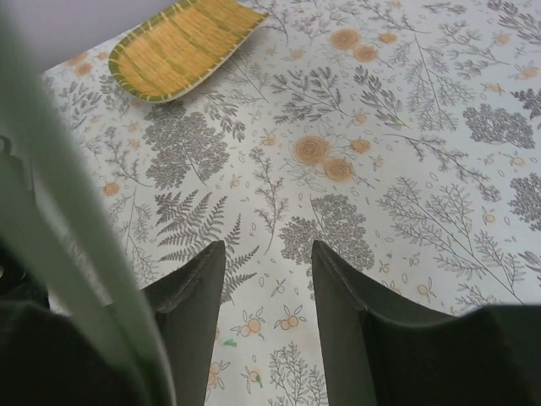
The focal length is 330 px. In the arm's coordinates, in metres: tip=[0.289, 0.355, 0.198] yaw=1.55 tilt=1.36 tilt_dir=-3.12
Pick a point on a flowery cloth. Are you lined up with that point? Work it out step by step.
Flowery cloth: at (370, 127)
Where the gripper would land, going straight down: (304, 316)
Gap right in the picture: about 0.084 m
Gap up in the picture: about 0.205 m
Picture right, in the arm's axes = (cos(yaw), sin(yaw)) = (cos(1.55), sin(1.55)) = (0.021, 1.000)
Picture up, in the arm's axes = (-sin(yaw), cos(yaw)) = (-1.000, 0.021)
Move = gap right * picture right + gap up * picture up = 0.084 * (0.021, 1.000) + 0.205 * (-1.000, 0.021) = (-0.203, 0.088) m
New position = tip + move = (0.289, 0.355) + (-0.203, 0.088) = (0.086, 0.443) m
Length of the move = sqrt((-0.203)^2 + 0.088^2) = 0.221 m
Lined up (within 0.02 m)? 0.221 >= 0.02, so no
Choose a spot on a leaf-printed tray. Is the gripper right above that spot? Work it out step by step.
Leaf-printed tray: at (172, 52)
Where the gripper would land, going straight down: (304, 316)
Gap right in the picture: about -0.179 m
Gap up in the picture: about 0.373 m
Picture right, in the arm's axes = (cos(yaw), sin(yaw)) = (cos(1.55), sin(1.55)) = (0.021, 1.000)
Picture up, in the arm's axes = (-sin(yaw), cos(yaw)) = (-1.000, 0.021)
Move = gap right * picture right + gap up * picture up = -0.179 * (0.021, 1.000) + 0.373 * (-1.000, 0.021) = (-0.377, -0.171) m
New position = tip + move = (0.289, 0.355) + (-0.377, -0.171) = (-0.088, 0.184) m
Length of the move = sqrt((-0.377)^2 + (-0.171)^2) = 0.414 m
Lined up (within 0.02 m)? 0.414 >= 0.02, so no
